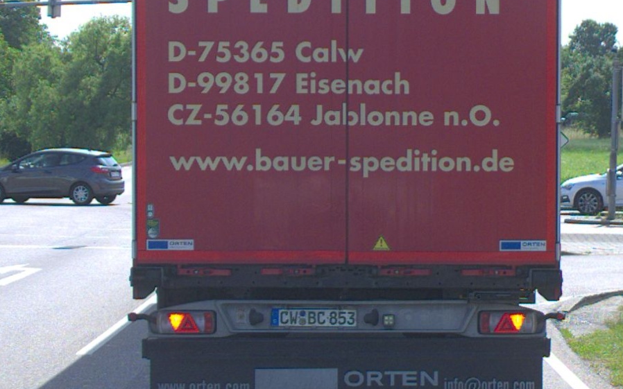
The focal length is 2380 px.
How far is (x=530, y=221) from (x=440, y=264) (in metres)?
0.58

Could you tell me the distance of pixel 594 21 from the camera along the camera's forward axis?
13.8m

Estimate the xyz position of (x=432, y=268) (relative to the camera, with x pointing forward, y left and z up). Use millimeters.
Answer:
(13903, -707, -429)

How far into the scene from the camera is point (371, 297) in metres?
16.1

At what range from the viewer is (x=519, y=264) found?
1391 cm

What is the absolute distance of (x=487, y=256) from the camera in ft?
45.8

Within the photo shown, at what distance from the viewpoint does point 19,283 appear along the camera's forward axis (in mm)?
28026

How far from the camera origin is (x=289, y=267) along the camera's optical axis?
14.1 m

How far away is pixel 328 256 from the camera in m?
13.9

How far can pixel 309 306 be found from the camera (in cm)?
1611

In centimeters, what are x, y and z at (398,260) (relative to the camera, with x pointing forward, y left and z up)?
(1393, -51, -38)

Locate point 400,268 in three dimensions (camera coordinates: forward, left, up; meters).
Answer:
(13.92, -0.52, -0.43)

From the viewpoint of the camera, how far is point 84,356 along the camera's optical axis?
18.4 m
